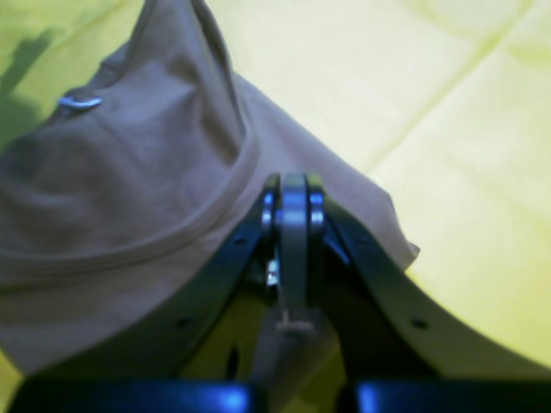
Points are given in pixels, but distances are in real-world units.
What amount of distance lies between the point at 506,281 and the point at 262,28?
24.7 cm

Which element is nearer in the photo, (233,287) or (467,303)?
(233,287)

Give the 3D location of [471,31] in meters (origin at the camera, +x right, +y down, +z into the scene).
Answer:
(0.156, -0.139, 0.239)

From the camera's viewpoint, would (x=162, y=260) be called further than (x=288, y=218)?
Yes

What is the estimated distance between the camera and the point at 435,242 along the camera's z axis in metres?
0.198

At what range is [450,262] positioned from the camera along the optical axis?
0.194 metres

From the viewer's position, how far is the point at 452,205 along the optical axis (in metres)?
0.205

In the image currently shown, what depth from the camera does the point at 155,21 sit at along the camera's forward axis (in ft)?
0.666

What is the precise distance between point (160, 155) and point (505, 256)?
8.87 inches

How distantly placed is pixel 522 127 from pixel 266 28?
20.4cm

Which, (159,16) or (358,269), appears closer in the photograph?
(358,269)

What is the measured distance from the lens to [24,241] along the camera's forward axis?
17.2cm

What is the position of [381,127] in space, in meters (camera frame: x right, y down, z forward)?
(0.076, -0.057, 0.219)

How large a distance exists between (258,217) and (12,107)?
8.80 inches

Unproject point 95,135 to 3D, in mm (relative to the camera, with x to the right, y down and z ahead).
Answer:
(-99, -40, 181)

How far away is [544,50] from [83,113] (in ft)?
1.106

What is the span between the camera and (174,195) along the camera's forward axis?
18.2 cm

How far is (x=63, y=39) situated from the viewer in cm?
23.7

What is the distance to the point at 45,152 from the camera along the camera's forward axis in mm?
180

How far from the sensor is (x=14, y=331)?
0.552ft

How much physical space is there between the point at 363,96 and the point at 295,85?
50 mm
